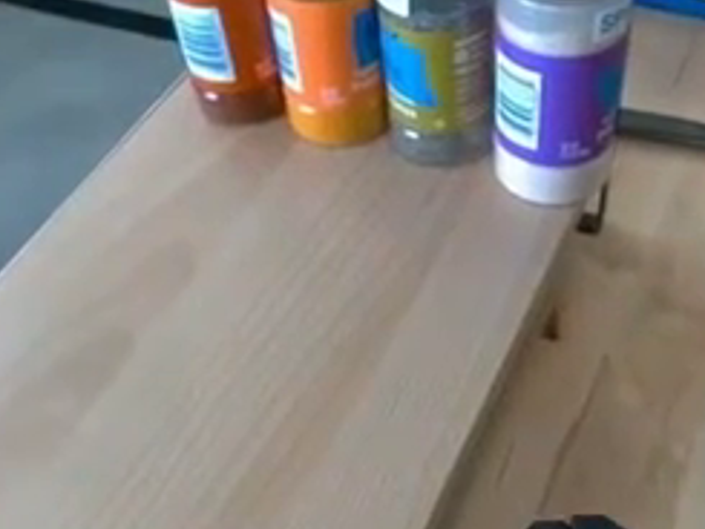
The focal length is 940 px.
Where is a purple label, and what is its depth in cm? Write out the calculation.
Pixel: (559, 90)
Edges: (496, 100), (620, 100)
Size in the image = 620 - 496 = 124 px
Real size ≈ 4.5 cm
Distance = focal length × real size / size in the image = 940 × 4.5 / 124 = 34.1 cm
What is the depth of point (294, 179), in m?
0.384
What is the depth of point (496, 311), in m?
0.338
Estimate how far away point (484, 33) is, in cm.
34.1
